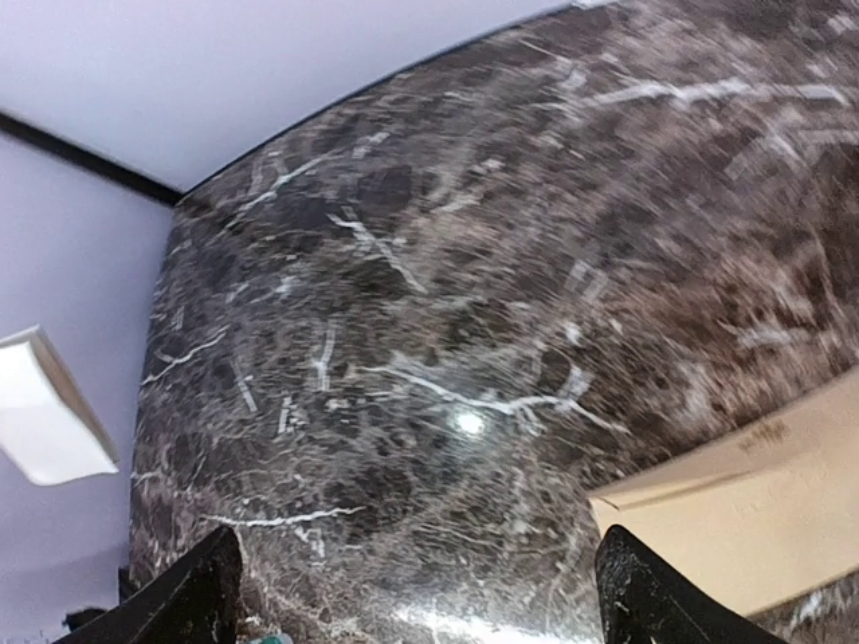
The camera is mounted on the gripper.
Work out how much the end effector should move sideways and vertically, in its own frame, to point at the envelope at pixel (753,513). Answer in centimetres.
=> 19.4cm right, 9.9cm down
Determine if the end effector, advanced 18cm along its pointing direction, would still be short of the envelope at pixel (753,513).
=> no
